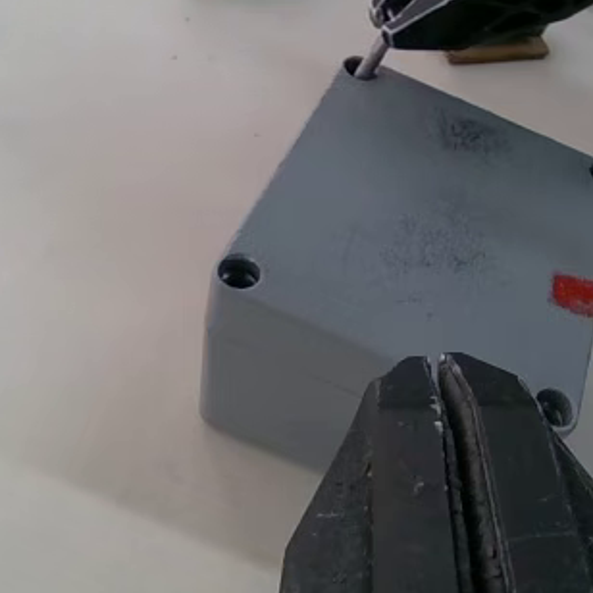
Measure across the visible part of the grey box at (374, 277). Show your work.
Real span: about 6.7 cm
Endpoints: (244, 224), (585, 365)
Span in the image = sqrt((585 - 244)^2 + (365 - 224)^2) = 369 px
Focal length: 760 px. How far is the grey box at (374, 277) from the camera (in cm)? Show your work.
Depth = focal length * real span / span in the image = 760 * 6.7 / 369 = 13.8 cm
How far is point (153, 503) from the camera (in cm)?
16.3
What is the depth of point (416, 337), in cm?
13.2
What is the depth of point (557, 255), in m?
0.152
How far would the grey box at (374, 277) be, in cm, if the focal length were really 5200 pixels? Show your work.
Depth = focal length * real span / span in the image = 5200 * 6.7 / 369 = 94.4 cm
